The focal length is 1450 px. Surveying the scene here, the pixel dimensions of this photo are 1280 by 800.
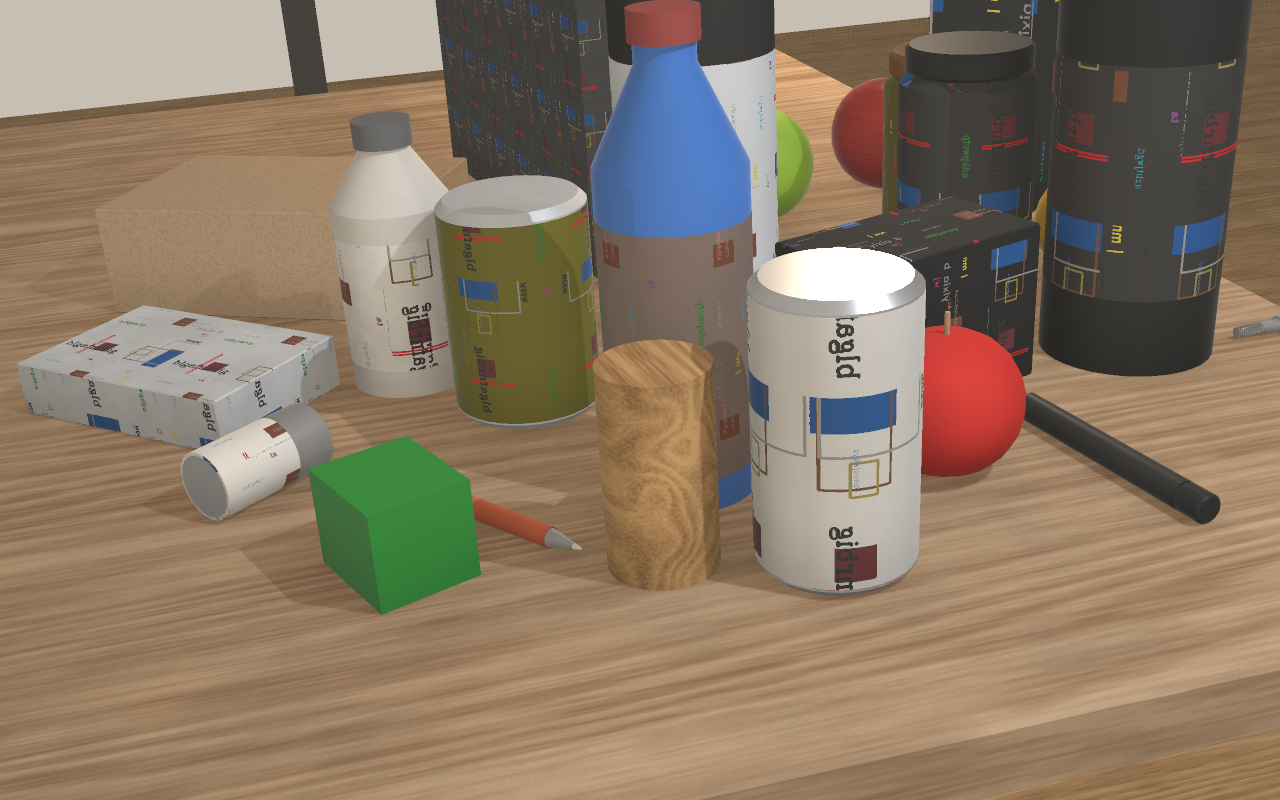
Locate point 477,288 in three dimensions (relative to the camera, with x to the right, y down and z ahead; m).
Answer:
(-0.077, -0.053, 0.681)

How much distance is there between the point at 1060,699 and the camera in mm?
493

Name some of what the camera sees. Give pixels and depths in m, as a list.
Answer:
- bottle [391,262]: 0.724 m

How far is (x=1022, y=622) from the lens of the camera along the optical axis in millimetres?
536

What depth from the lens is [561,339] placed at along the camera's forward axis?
695mm

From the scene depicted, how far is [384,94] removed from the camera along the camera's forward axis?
1.436 metres

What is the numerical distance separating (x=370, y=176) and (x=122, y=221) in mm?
233

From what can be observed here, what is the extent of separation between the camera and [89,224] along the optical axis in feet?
3.542

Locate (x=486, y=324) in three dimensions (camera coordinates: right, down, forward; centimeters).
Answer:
(-7.3, -3.6, 68.7)

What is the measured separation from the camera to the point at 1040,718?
0.485 metres

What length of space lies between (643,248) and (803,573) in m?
0.143

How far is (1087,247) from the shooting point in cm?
71.4

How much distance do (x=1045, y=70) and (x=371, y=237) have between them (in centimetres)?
47.7

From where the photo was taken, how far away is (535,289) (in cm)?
67.9

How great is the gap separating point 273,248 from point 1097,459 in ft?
1.590

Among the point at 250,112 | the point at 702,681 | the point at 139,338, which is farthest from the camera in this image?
the point at 250,112

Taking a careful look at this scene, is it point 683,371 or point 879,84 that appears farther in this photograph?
point 879,84

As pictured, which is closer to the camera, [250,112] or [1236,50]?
[1236,50]
